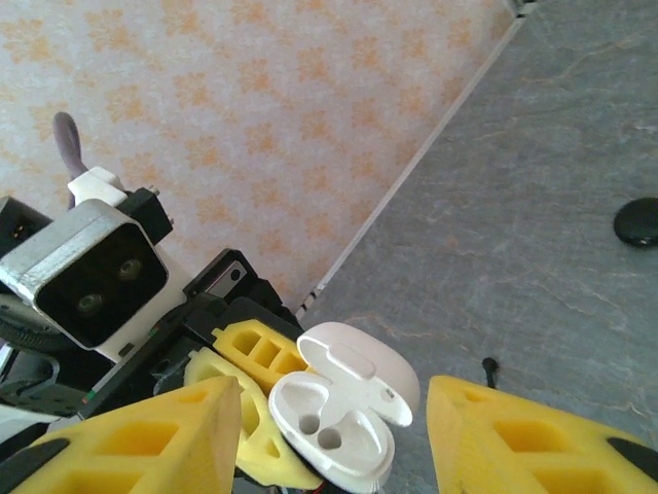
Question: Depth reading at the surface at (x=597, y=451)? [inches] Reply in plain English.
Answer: I'd estimate 2.4 inches.

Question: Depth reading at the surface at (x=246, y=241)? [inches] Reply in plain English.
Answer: I'd estimate 28.6 inches.

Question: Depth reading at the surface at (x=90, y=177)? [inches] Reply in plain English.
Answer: I'd estimate 6.7 inches.

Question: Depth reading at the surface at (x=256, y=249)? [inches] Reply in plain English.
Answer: I'd estimate 29.1 inches.

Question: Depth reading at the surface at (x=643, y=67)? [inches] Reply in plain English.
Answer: I'd estimate 18.0 inches.

